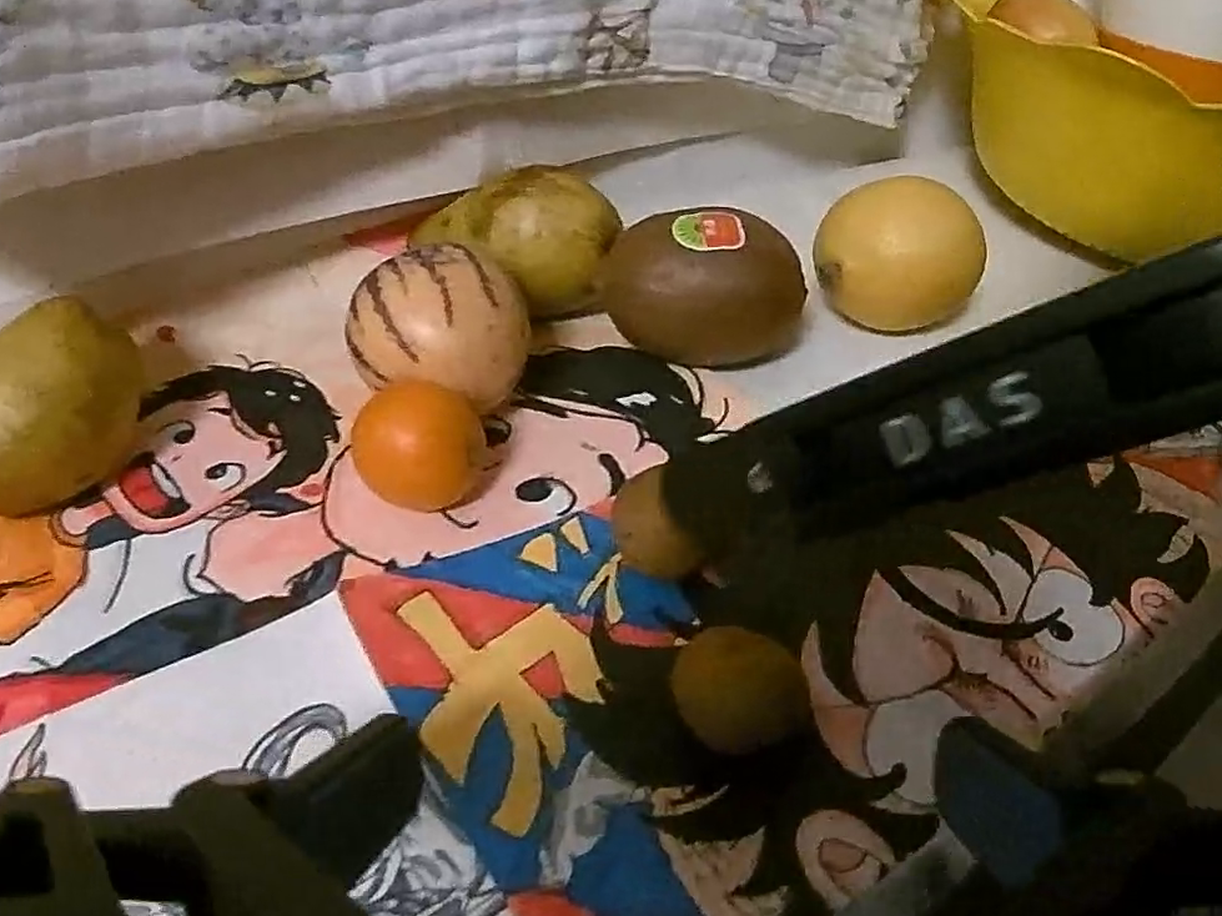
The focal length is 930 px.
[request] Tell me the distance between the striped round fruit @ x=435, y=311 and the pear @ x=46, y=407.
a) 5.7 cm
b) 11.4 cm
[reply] b
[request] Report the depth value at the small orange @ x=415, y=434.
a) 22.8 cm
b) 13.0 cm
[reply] a
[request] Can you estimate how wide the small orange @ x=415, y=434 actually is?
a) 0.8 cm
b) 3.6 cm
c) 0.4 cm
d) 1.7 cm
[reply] b
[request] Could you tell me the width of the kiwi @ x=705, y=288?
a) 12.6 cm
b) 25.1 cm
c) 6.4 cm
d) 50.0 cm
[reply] c
